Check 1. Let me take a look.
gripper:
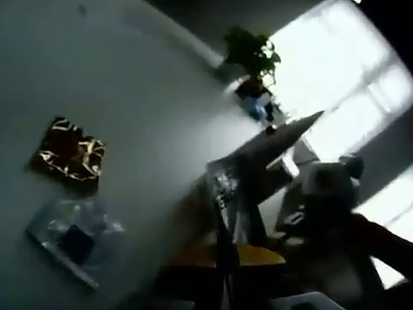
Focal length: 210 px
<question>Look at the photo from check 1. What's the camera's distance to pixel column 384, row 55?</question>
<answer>1.652 meters</answer>
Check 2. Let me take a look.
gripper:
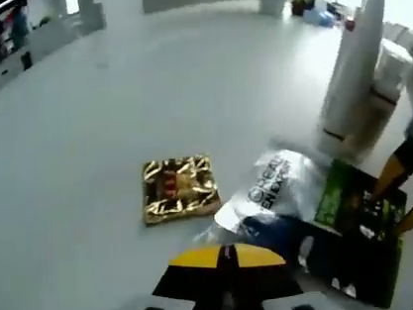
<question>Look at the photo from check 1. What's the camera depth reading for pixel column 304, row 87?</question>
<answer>2.099 meters</answer>
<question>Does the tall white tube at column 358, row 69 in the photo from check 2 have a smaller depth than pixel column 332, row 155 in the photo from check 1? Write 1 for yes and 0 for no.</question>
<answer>1</answer>
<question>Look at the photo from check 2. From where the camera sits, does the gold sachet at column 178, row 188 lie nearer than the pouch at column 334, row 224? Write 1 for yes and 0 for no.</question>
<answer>0</answer>
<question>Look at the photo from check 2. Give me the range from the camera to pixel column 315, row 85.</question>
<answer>0.283 meters</answer>
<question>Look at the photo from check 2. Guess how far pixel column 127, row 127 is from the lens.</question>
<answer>0.236 meters</answer>
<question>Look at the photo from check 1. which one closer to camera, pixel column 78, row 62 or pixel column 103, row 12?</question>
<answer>pixel column 78, row 62</answer>
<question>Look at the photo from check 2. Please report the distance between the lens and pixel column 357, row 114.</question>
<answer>0.138 meters</answer>
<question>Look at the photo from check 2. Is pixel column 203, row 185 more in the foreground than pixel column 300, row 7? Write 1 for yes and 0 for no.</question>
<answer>1</answer>
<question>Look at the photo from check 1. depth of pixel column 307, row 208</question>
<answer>0.258 meters</answer>
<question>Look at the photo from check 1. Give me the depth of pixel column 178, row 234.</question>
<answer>0.204 meters</answer>
